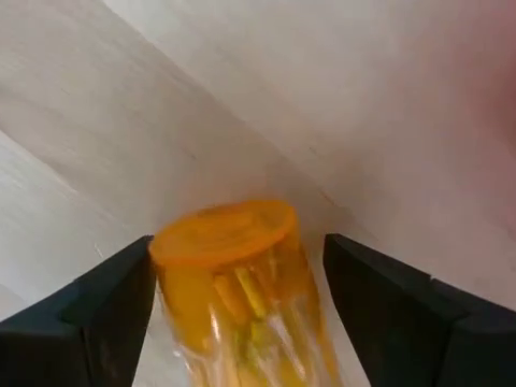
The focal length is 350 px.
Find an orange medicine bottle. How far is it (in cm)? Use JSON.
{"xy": [234, 275], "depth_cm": 8.9}
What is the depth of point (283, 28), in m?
0.10
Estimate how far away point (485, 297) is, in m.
0.12
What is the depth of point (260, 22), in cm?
9.7
